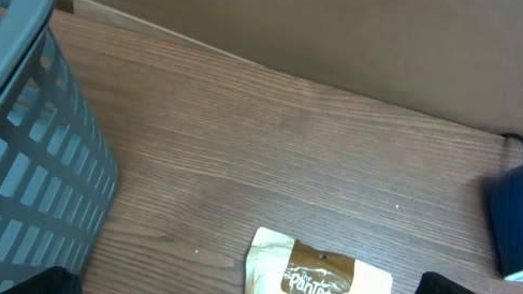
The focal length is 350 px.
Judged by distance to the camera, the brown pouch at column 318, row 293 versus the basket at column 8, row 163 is farther.
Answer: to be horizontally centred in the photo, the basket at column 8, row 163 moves right.
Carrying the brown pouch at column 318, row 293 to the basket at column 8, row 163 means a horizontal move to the left in the frame.
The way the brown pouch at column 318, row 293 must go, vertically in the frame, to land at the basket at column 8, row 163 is up.
